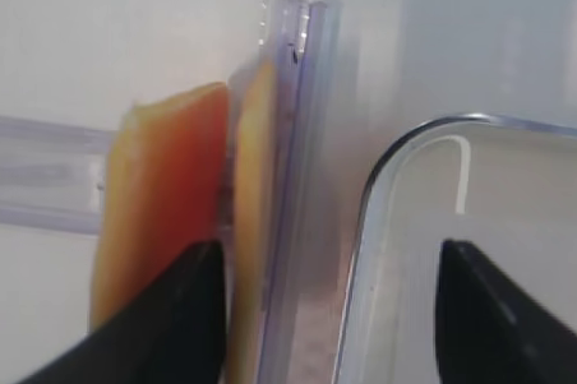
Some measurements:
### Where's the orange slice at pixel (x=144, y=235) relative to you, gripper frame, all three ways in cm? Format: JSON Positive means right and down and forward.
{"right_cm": -3.2, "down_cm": -1.3, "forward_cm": -0.9}

